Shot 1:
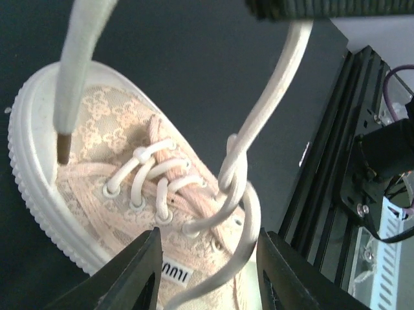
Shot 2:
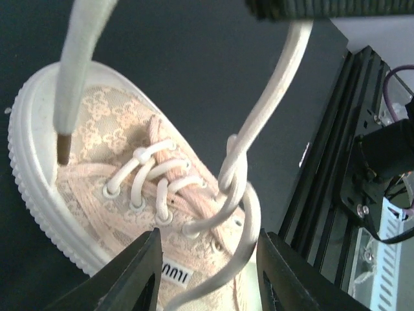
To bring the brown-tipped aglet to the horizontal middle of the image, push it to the right.
